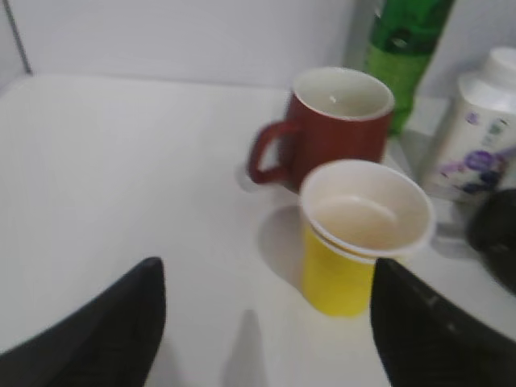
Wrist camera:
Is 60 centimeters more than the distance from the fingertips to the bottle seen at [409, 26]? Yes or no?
yes
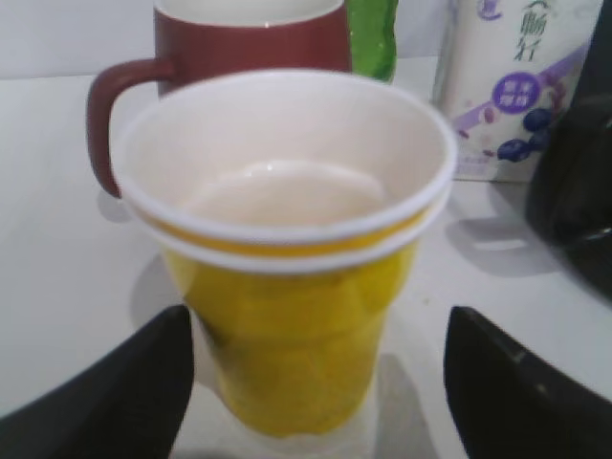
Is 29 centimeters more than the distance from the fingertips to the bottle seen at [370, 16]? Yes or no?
yes
